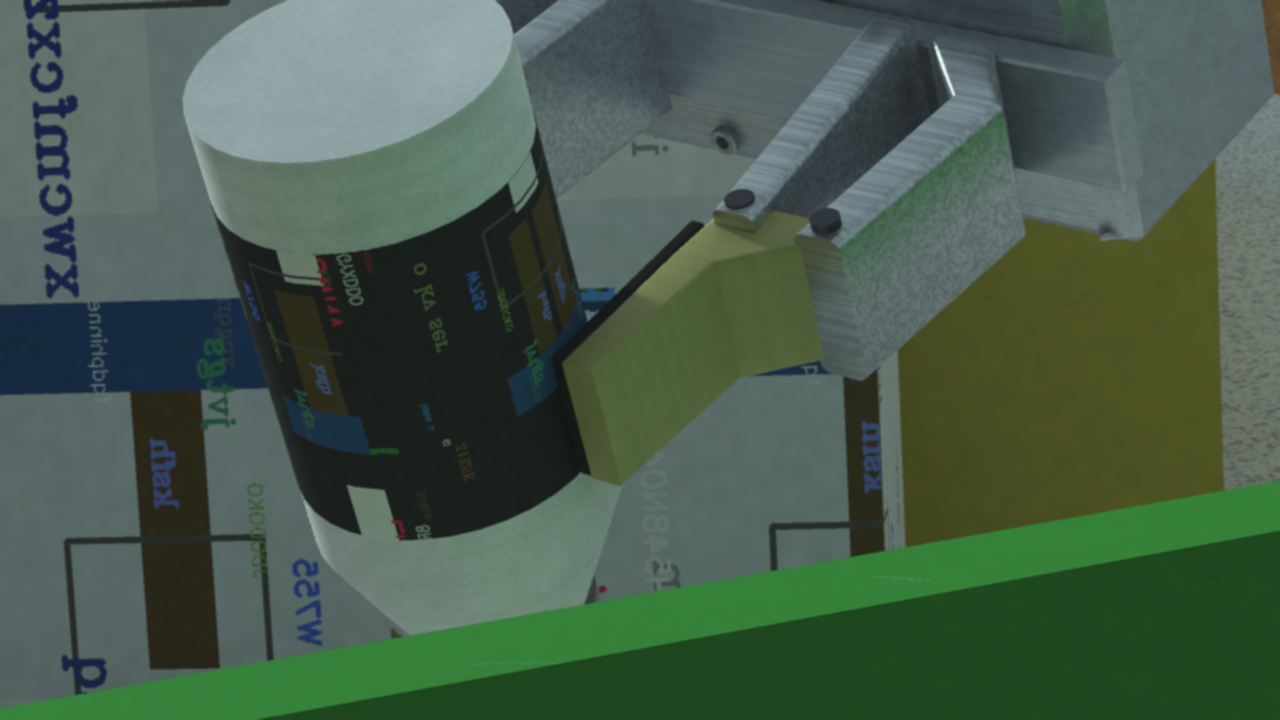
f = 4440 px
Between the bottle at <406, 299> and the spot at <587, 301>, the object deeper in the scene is the spot at <587, 301>.
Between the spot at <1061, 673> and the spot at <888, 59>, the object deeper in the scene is the spot at <888, 59>.
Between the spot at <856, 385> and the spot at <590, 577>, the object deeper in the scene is the spot at <856, 385>.
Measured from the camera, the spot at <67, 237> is 887 millimeters away.
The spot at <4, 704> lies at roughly 907 millimeters from the camera.
